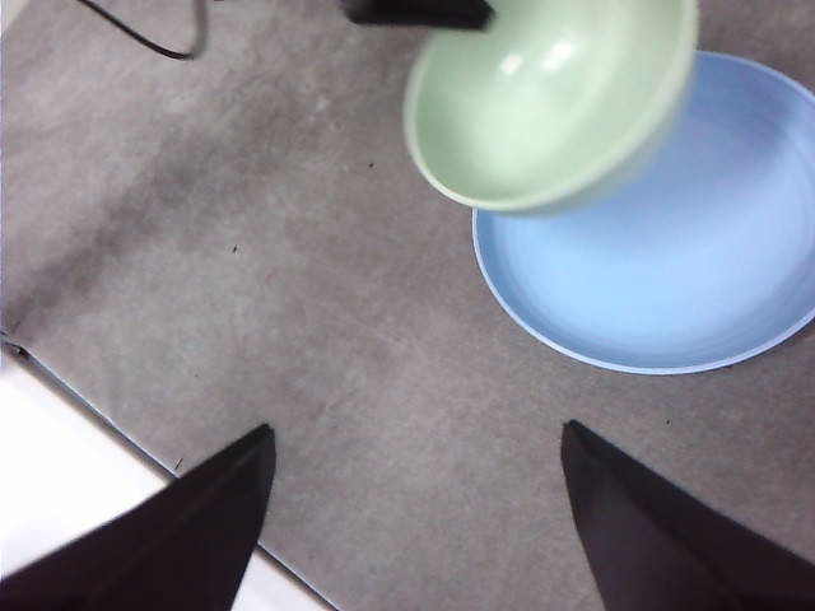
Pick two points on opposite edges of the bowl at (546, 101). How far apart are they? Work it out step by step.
Physical size ≈ 13.2 cm
Edge pixels: (404, 106), (676, 106)
Apparent size = 676 - 404 = 272 px
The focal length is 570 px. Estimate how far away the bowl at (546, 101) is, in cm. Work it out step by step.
Depth = focal length · physical size / apparent size = 570 · 13.2 / 272 = 27.7 cm
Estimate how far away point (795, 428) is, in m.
0.280
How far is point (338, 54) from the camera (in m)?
0.475
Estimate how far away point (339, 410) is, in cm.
36.0
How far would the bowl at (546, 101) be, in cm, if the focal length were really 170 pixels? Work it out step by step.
Depth = focal length · physical size / apparent size = 170 · 13.2 / 272 = 8.2 cm
